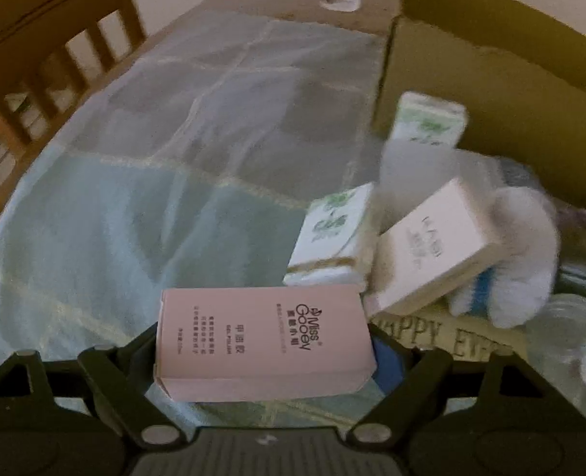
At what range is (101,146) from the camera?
261mm

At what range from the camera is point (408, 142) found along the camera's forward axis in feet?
0.74

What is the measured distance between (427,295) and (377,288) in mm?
27

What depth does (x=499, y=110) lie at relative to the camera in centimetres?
21.2

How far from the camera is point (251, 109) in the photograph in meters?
0.28

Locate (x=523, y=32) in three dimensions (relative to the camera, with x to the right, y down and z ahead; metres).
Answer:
(0.278, -0.241, 0.309)

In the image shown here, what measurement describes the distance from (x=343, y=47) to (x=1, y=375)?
40.7cm

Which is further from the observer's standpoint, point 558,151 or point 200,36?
point 200,36

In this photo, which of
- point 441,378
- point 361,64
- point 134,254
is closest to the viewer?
point 441,378

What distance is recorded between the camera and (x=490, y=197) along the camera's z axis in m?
0.18

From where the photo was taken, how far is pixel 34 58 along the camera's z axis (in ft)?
1.32

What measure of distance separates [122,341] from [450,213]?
0.598 feet

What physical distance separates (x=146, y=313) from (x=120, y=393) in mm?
126

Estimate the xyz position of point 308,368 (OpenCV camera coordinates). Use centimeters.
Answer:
(0.6, 4.4, 11.5)

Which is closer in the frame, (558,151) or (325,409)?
(325,409)

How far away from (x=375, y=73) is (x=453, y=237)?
0.24 meters

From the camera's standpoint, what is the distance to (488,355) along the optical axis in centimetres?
18.4

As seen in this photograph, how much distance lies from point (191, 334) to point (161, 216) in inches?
4.99

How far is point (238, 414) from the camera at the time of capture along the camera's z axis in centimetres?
16.3

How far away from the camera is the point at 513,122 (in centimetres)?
21.5

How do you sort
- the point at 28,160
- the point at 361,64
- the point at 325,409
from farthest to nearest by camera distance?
the point at 361,64 > the point at 28,160 > the point at 325,409

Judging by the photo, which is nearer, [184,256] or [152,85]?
[184,256]

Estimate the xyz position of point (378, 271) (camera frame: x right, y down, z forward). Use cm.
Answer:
(4.5, 1.7, 18.5)
